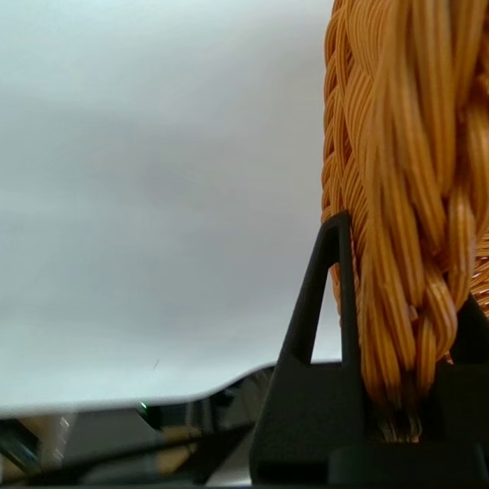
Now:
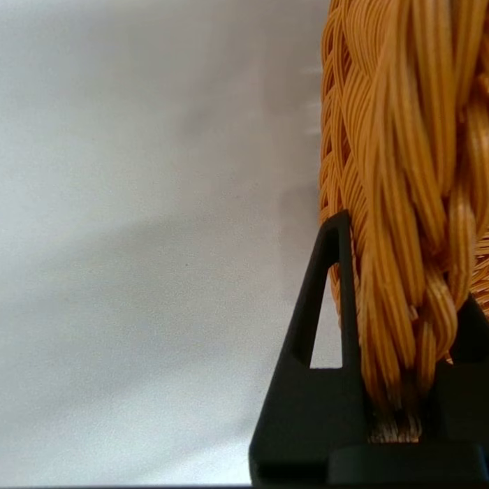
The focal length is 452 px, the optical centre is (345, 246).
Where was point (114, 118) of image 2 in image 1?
[300, 54]
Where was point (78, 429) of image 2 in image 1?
[193, 236]
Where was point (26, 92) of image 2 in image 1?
[271, 26]
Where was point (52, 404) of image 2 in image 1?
[191, 208]
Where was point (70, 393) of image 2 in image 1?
[203, 206]
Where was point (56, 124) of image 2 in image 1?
[274, 46]
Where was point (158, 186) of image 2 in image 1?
[303, 99]
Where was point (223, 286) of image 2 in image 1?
[308, 178]
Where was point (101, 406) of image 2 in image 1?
[213, 226]
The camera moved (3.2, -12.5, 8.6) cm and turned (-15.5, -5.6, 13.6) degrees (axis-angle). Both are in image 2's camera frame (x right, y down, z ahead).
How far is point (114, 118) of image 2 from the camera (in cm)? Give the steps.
Same point in image 1: (300, 54)
Lens distortion: small
Corrected for the turn = (300, 54) rotated by (15.5, 5.6, -13.6) degrees = (274, -95)
Shift in y = -95 - 118 = -213 px
Pixels from centre = -95 - 246 = -341 px
Depth = (focal length × move down - pixels from centre × move ahead) / shift = (452 × (-12.5) - (-341) × 8.6) / (-213) = (-5650 - (-2932.6)) / (-213) = -2717.4 / (-213) = 12.8 cm
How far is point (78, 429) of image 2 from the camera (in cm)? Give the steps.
Same point in image 1: (193, 236)
Lens distortion: small
Corrected for the turn = (193, 236) rotated by (15.5, 5.6, -13.6) degrees = (224, 145)
Shift in y = 145 - 429 = -284 px
Pixels from centre = 145 - 246 = -101 px
Depth = (focal length × move down - pixels from centre × move ahead) / shift = (452 × (-12.5) - (-101) × 8.6) / (-284) = (-5650 - (-868.6)) / (-284) = -4781.4 / (-284) = 16.8 cm
